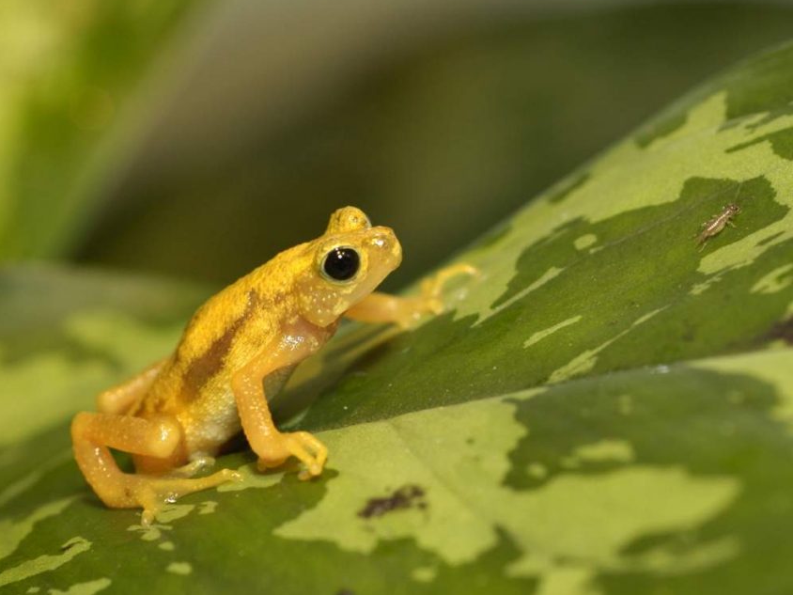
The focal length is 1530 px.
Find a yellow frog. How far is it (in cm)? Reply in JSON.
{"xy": [244, 366], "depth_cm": 8.9}
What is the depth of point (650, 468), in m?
0.064
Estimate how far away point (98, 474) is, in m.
0.085
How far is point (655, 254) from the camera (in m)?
0.075
